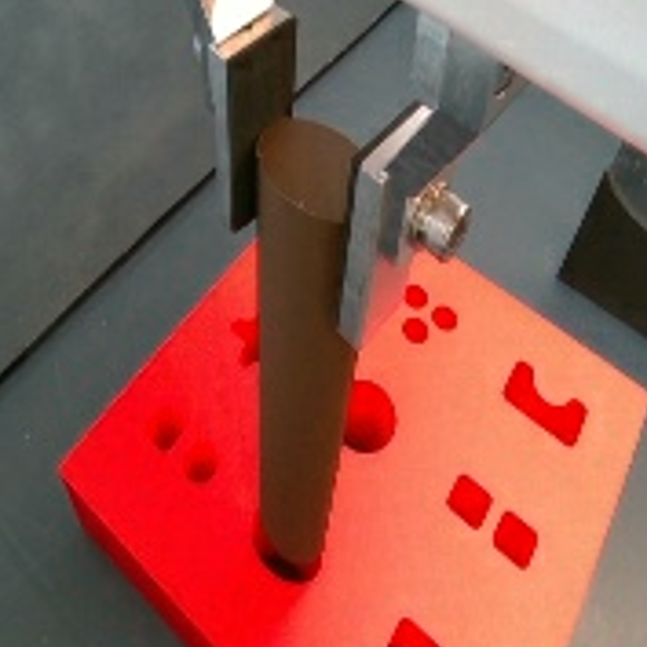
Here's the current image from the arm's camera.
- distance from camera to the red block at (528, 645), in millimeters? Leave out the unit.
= 256
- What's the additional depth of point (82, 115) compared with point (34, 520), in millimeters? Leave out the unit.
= 76
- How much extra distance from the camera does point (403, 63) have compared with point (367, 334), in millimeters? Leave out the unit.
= 425
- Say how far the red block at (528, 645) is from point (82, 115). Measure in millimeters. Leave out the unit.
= 357
